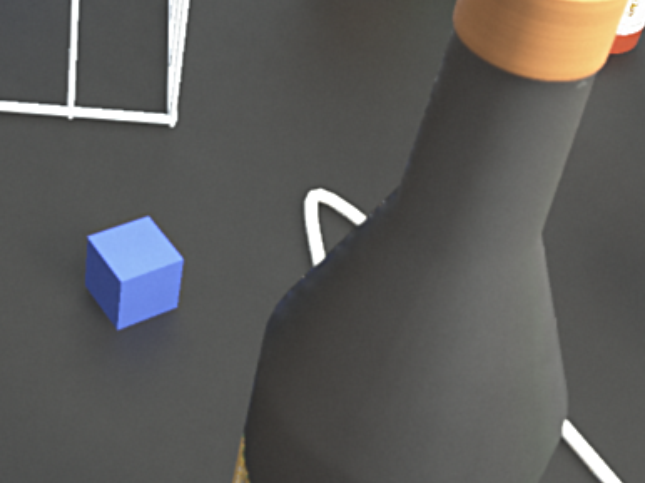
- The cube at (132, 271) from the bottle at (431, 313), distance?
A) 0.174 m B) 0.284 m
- B
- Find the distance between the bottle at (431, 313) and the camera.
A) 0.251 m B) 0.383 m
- A
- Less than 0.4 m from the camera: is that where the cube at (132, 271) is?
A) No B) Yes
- A
